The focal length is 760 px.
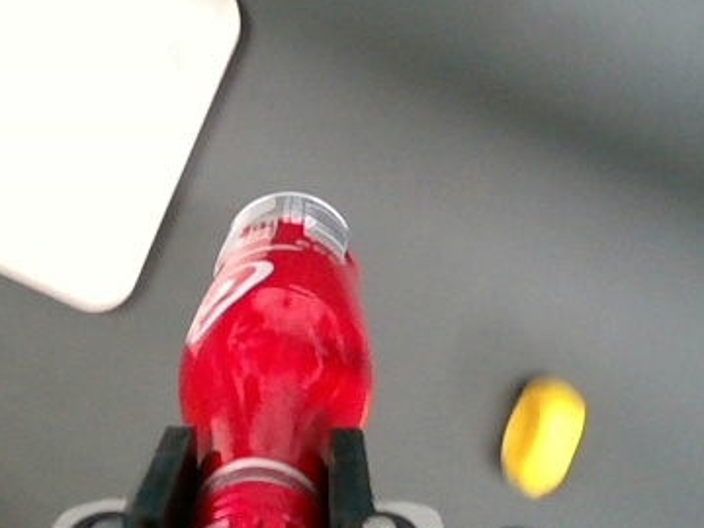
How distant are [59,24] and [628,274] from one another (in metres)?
0.472

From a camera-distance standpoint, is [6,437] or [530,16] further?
[6,437]

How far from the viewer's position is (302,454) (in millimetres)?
148

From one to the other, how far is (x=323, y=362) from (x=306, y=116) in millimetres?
416

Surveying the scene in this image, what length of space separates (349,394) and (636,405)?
1.622ft

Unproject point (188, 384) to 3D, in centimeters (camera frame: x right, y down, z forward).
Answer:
(-3.8, 2.7, 17.3)

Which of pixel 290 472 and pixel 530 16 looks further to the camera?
pixel 530 16

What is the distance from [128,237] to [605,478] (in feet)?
1.370

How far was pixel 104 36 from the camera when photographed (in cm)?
54.7

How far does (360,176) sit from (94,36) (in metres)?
0.228

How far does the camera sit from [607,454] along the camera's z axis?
2.012ft

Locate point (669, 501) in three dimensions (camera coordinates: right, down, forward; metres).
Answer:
(0.248, 0.185, 0.621)

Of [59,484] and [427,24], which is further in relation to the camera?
[59,484]

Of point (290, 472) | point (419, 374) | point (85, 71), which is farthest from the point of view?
point (419, 374)

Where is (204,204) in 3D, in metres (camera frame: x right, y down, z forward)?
(-0.114, -0.046, 0.572)

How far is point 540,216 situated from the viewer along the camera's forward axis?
1.900 feet

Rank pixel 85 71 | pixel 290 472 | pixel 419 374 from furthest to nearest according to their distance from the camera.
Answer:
pixel 419 374, pixel 85 71, pixel 290 472

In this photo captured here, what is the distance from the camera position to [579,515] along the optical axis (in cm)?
62.1

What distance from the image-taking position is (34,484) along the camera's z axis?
0.608 meters

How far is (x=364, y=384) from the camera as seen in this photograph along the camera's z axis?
180 millimetres

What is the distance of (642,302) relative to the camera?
0.593 m

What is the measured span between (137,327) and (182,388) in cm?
43.3

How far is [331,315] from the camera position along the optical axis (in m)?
0.183
